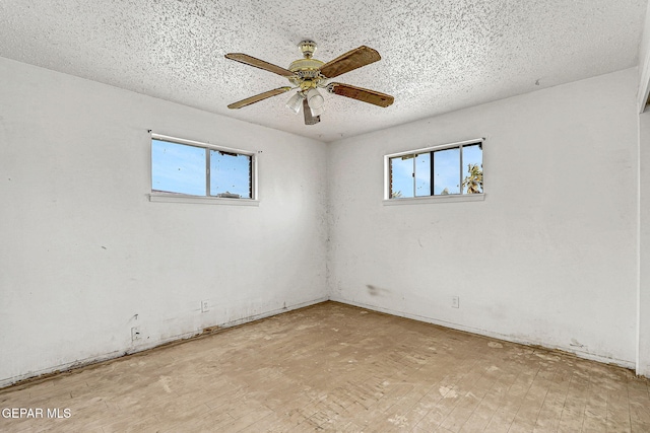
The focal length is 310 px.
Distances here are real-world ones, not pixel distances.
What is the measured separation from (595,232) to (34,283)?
4.83 meters

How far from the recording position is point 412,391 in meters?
2.34

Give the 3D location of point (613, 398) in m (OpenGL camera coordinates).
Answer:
(2.04, -1.28, -2.22)

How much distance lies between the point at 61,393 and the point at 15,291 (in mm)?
888

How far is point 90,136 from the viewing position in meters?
2.87

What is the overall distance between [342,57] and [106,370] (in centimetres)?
312

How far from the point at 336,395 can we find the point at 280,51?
2.60 meters

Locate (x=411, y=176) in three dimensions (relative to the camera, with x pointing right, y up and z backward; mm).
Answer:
(1166, 532, -4219)

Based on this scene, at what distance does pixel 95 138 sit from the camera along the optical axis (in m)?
2.90

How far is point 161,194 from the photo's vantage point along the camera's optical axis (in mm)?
3312

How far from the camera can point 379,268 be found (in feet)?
14.7

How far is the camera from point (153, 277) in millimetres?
3244

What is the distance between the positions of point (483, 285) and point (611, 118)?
76.4 inches

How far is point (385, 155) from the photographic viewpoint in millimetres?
4406

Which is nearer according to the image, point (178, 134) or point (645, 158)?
point (645, 158)

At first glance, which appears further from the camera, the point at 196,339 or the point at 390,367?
the point at 196,339

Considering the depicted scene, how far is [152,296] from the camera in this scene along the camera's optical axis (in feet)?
10.6

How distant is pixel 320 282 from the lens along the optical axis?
5008 millimetres

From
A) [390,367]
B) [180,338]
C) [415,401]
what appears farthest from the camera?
[180,338]

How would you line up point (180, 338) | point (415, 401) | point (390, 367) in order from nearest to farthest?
point (415, 401) → point (390, 367) → point (180, 338)

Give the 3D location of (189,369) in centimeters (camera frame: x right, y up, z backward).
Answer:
(-118, -133, -273)

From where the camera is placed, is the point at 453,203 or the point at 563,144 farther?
the point at 453,203

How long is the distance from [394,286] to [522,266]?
5.20 ft
